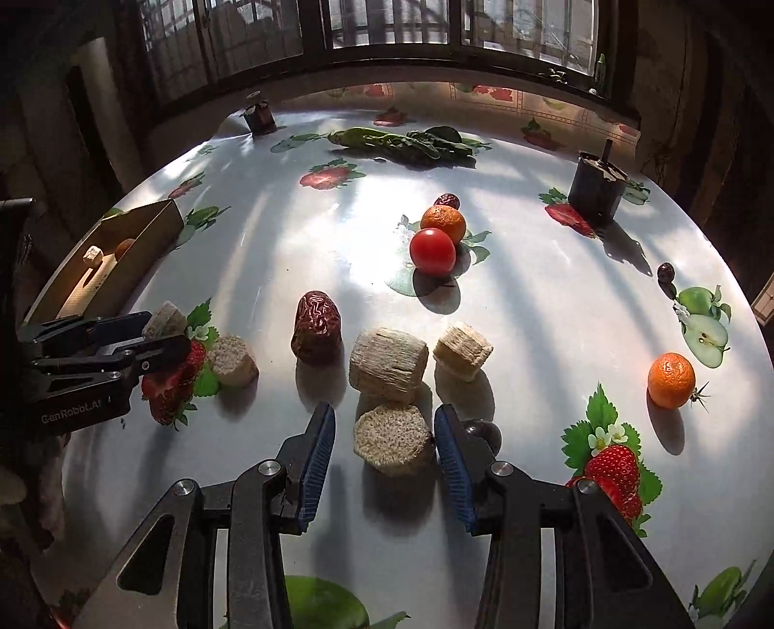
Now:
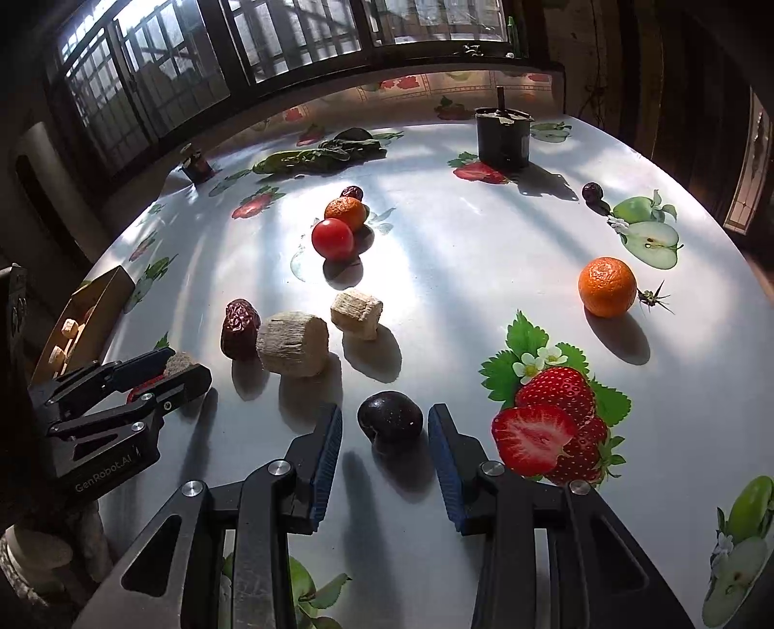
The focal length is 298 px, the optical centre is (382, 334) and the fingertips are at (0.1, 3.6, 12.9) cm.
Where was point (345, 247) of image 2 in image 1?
[446, 266]
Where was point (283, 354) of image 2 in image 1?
[386, 378]
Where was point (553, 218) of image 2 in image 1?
[631, 290]
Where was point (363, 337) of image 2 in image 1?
[465, 379]
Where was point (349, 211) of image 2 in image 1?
[453, 225]
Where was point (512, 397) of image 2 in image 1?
[583, 466]
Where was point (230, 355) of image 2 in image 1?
[302, 356]
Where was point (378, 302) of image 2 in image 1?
[491, 348]
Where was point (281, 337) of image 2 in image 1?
[388, 357]
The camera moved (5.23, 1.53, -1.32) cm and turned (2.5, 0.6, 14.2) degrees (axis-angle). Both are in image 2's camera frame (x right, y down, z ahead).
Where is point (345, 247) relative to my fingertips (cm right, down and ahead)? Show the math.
Same point in image 1: (446, 266)
Lens distortion: small
With the camera's turn undone = (446, 266) rotated by (-2.5, -0.6, -14.2) degrees = (425, 267)
Disparity in x = 425 - 345 = 80 px
Pixels from centre = 425 - 382 = 43 px
Depth = (focal length * move right - pixels from centre * move ahead) / disparity = (298 * 5.23 - 43 * (-1.32)) / 80 = (1558.54 - (-56.76)) / 80 = 1615.3 / 80 = 20.2 cm
Right of the camera ≈ -2.6 cm
Down from the camera ≈ -6.1 cm
Offset = (right, down, depth) - fingertips = (-2.6, -6.1, 20.2) - (0.1, 3.6, 12.9) = (-2.7, -9.7, 7.3) cm
Would closing now pinch that exact spot? no
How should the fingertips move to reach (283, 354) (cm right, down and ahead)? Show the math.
Same point in image 1: (386, 378)
Lens distortion: small
With the camera's turn undone = (386, 378) rotated by (-2.5, -0.6, -14.2) degrees = (395, 389)
Disparity in x = 395 - 283 = 112 px
Pixels from centre = 395 - 382 = 13 px
Depth = (focal length * move right - pixels from centre * move ahead) / disparity = (298 * 5.23 - 13 * (-1.32)) / 112 = (1558.54 - (-17.16)) / 112 = 1575.7 / 112 = 14.1 cm
Right of the camera ≈ -4.9 cm
Down from the camera ≈ 1.0 cm
Offset = (right, down, depth) - fingertips = (-4.9, 1.0, 14.1) - (0.1, 3.6, 12.9) = (-5.0, -2.6, 1.2) cm
Would closing now pinch that exact spot? no
